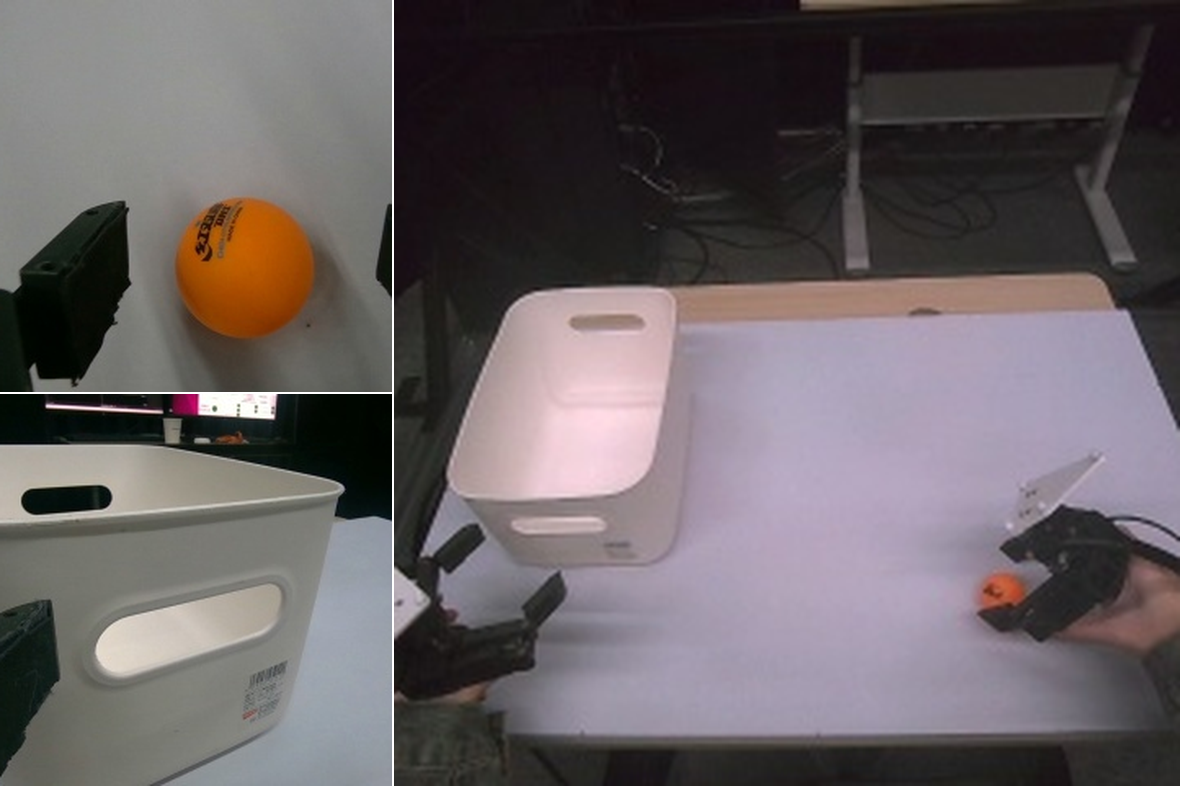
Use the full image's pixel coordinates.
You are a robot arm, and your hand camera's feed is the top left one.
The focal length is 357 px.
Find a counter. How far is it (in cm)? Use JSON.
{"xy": [281, 99], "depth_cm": 14.2}
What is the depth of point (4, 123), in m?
0.151
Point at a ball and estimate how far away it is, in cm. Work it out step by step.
Location: (243, 265)
Edge pixels: (245, 198), (245, 337)
Span in pixels = 337 − 198 = 139 px
Real span ≈ 3.9 cm
Distance from the camera = focal length × real span ÷ span in pixels = 357 × 3.9 ÷ 139 = 10.0 cm
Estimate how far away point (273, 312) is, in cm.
9.4
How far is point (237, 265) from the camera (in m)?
0.092
